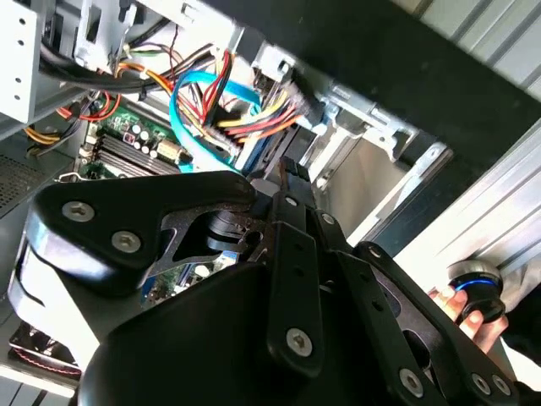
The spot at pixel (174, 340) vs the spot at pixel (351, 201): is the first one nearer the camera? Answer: Yes.
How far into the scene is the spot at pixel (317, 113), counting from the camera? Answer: Approx. 14.4 centimetres.
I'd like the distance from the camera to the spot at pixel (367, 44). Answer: Approx. 13.4 centimetres.
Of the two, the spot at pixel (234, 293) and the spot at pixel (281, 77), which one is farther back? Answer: The spot at pixel (281, 77).
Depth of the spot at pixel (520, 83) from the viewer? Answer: Approx. 29.6 centimetres.
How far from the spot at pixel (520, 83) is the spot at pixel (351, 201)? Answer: Approx. 18.8 centimetres.
